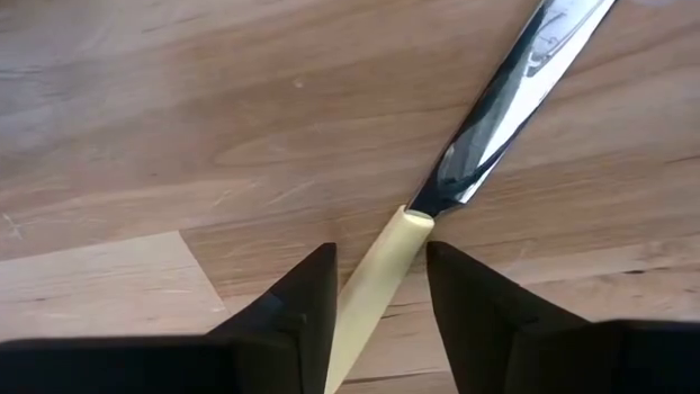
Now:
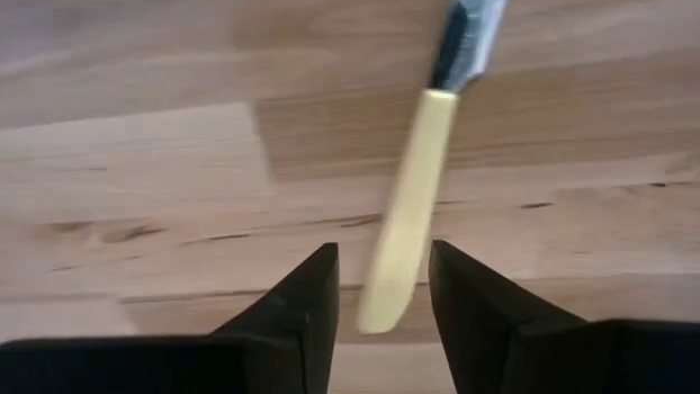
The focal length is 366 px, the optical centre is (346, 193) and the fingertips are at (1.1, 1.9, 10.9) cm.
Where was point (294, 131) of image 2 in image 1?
[230, 253]
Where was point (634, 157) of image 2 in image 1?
[601, 249]
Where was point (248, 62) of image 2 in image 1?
[163, 198]
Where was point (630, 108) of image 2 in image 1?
[586, 206]
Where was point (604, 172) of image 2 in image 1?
[571, 266]
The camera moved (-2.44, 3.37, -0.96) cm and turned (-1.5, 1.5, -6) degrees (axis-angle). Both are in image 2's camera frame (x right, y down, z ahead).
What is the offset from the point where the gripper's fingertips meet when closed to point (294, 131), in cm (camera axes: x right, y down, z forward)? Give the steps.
Same point in image 1: (230, 253)
Lens distortion: small
With the camera's turn undone = (230, 253) rotated by (1.5, -1.5, 6) degrees = (215, 231)
Parallax in y = 231 - 131 = 100 px
Pixels from centre = 231 - 193 = 38 px
Depth = (focal length * move down - pixels from centre * move ahead) / parallax = (366 * 3.37 - 38 * (-0.96)) / 100 = (1233.42 - (-36.48)) / 100 = 1269.9 / 100 = 12.7 cm
Right of the camera = (x - centre x) * depth / focal length = (294 - 346) * 12.7 / 366 = -1.8 cm
Down from the camera = (y - centre y) * depth / focal length = (131 - 193) * 12.7 / 366 = -2.2 cm
From the fingertips = (right, down, depth) - fingertips = (-1.8, -2.2, 12.7) - (1.1, 1.9, 10.9) = (-2.9, -4.1, 1.8) cm
Between the fingers? no
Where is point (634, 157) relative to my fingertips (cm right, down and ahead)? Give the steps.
Same point in image 1: (601, 249)
Lens distortion: small
With the camera's turn undone = (601, 249) rotated by (1.5, -1.5, 6) degrees = (579, 264)
Parallax in y = 264 - 157 = 107 px
Pixels from centre = 264 - 193 = 71 px
Depth = (focal length * move down - pixels from centre * move ahead) / parallax = (366 * 3.37 - 71 * (-0.96)) / 107 = (1233.42 - (-68.16)) / 107 = 1301.58 / 107 = 12.2 cm
Right of the camera ≈ 9.8 cm
Down from the camera ≈ -1.2 cm
From the fingertips = (right, down, depth) - fingertips = (9.8, -1.2, 12.2) - (1.1, 1.9, 10.9) = (8.7, -3.1, 1.3) cm
Between the fingers? no
